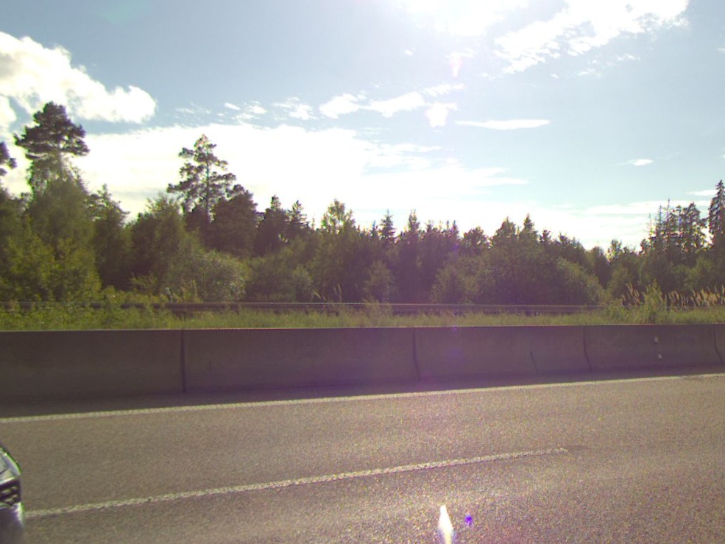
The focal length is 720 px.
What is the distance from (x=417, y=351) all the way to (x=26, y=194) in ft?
181

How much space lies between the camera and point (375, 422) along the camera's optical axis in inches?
302

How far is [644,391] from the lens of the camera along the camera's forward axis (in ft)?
31.8

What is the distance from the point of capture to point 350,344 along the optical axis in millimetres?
11130

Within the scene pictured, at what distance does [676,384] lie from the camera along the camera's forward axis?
10.5 metres

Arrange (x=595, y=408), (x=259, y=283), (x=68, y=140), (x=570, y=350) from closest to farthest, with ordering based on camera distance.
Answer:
(x=595, y=408) < (x=570, y=350) < (x=259, y=283) < (x=68, y=140)

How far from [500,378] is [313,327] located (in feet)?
9.71

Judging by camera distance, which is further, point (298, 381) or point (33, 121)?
point (33, 121)

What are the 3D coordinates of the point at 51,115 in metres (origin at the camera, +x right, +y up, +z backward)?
(-29.35, 14.36, -74.06)

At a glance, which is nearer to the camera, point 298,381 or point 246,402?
point 246,402

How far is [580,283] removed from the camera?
249 ft

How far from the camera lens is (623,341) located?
13.3 meters

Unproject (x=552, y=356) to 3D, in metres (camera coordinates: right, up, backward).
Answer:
(3.36, -1.43, -12.45)

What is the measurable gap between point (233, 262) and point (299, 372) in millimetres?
46520

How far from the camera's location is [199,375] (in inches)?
398

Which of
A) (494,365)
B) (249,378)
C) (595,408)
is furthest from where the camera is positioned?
(494,365)

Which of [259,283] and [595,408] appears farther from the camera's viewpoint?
[259,283]

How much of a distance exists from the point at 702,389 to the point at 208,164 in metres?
73.5

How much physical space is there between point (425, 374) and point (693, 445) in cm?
522

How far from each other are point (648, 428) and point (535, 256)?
233ft

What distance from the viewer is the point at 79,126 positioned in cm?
7320

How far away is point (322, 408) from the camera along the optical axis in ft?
27.6

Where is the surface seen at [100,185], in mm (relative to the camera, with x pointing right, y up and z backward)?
(-24254, 7757, -72034)
